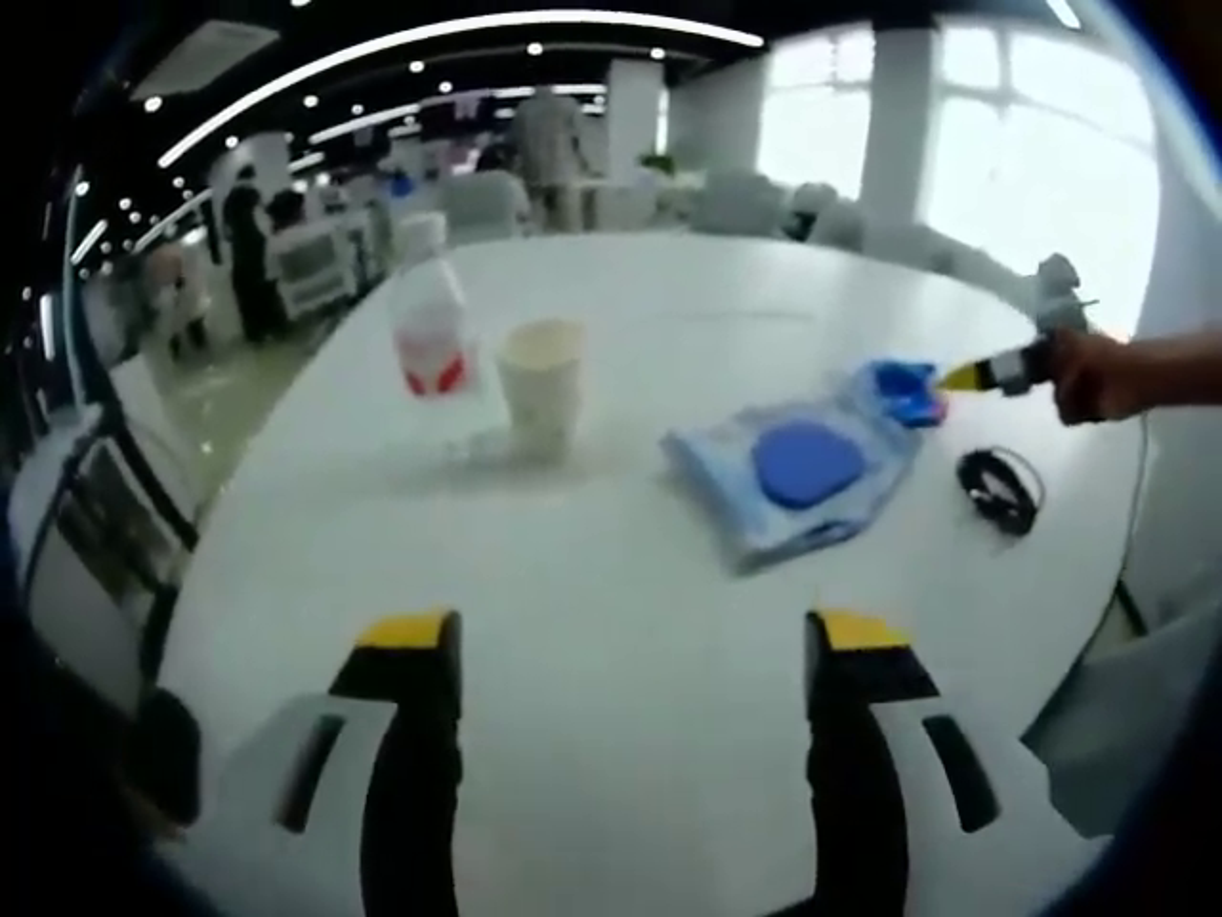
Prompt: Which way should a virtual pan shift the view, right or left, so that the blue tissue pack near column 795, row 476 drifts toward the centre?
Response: Right.

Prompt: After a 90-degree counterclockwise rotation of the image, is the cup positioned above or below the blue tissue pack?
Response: Below.

